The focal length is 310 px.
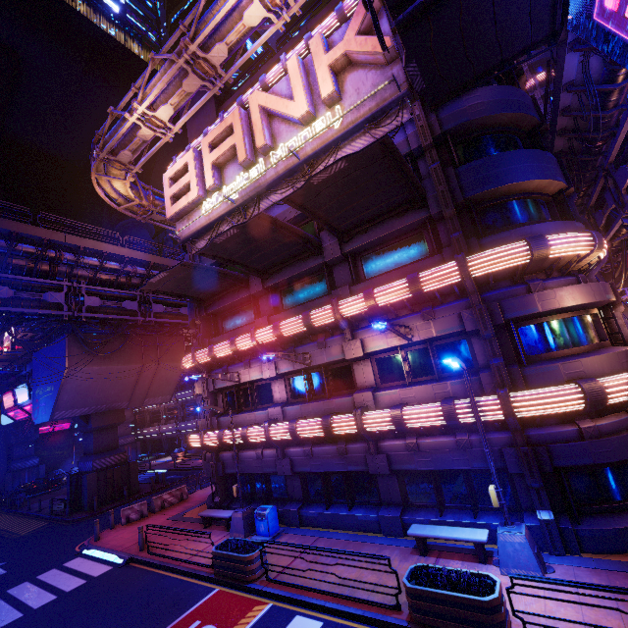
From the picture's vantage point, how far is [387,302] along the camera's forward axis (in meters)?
12.4

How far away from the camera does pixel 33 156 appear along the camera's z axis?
6875 centimetres

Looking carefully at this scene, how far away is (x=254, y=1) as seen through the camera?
575 inches

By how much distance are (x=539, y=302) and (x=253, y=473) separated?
51.1 ft

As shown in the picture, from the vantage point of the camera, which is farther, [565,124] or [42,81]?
[42,81]

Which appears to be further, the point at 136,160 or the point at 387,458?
the point at 136,160

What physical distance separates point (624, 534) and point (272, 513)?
12.2m

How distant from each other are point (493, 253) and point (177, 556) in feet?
58.5

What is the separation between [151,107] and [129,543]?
25059mm

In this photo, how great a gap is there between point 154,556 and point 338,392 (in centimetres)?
1120

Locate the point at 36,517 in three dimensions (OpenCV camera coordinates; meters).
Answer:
(-23.52, 17.27, 26.64)

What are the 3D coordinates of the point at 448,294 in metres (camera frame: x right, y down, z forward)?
(5.11, -0.72, 11.88)

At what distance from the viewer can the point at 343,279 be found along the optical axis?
48.7 feet

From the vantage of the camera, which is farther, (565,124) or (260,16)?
(260,16)

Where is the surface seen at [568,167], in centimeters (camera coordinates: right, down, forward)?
(1342, -773, 1655)

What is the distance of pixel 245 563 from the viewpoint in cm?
1093

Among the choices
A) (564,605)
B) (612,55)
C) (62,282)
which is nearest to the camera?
(564,605)

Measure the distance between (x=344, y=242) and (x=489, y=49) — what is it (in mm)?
8074

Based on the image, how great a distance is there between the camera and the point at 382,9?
1319 cm

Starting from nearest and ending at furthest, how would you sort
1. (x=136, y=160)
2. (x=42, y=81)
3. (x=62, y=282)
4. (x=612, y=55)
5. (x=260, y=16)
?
(x=612, y=55) < (x=260, y=16) < (x=62, y=282) < (x=42, y=81) < (x=136, y=160)

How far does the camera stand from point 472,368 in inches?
459

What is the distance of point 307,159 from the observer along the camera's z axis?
1516cm

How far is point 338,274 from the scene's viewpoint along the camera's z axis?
1505 cm
